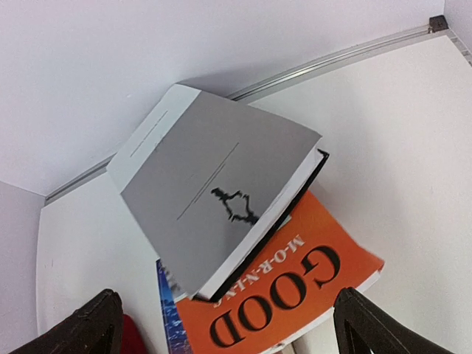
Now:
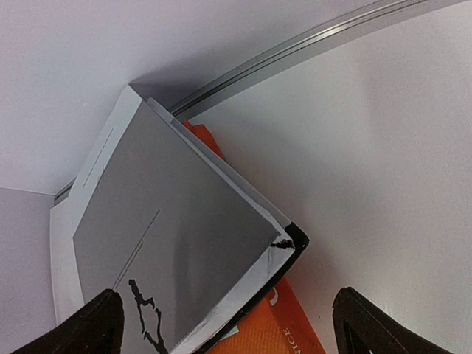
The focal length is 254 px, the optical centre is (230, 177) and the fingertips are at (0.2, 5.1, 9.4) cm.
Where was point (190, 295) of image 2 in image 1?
[273, 177]
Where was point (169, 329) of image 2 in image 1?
[258, 203]
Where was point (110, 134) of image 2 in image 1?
[164, 115]
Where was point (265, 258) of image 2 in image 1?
[313, 152]
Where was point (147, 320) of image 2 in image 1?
[235, 206]
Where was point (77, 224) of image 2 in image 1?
[127, 182]
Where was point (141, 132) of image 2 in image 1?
[209, 107]
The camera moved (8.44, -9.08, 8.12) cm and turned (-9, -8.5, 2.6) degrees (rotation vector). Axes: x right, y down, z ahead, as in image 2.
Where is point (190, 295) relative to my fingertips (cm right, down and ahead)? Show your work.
Same point in image 1: (273, 177)
Lens distortion: noticeable, but triangulation still works here
Corrected for the turn = (273, 177) rotated by (9, 8.5, -2.6) degrees = (313, 133)
Disparity in y = 133 − 295 = -162 px
Pixels from centre = 133 − 177 = -44 px
Depth = (focal length × move down − pixels from centre × move ahead) / disparity = (254 × (-9.08) − (-44) × 8.12) / (-162) = (-2306.32 − (-357.28)) / (-162) = -1949.04 / (-162) = 12.0 cm
Right of the camera ≈ -2.1 cm
Down from the camera ≈ 6.0 cm
From the fingertips = (right, down, depth) − fingertips = (-2.1, 6.0, 12.0) − (0.2, 5.1, 9.4) = (-2.3, 0.9, 2.6) cm
Between the fingers? no
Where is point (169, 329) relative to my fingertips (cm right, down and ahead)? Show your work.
Same point in image 1: (258, 203)
Lens distortion: too large to triangulate
Depth ≈ 11.3 cm
Right of the camera ≈ -3.1 cm
Down from the camera ≈ 7.9 cm
From the fingertips = (right, down, depth) − fingertips = (-3.1, 7.9, 11.3) − (0.2, 5.1, 9.4) = (-3.3, 2.8, 1.9) cm
Between the fingers? no
